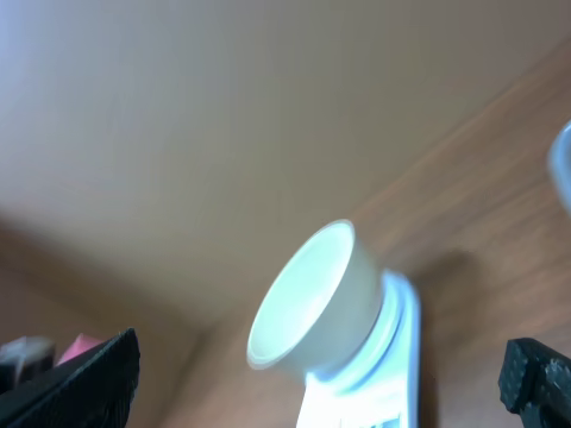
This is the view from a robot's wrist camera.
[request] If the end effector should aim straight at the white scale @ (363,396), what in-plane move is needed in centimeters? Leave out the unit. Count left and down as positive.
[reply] (-3.1, +21.7)
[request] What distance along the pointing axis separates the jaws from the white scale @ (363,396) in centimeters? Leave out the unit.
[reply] 17.0
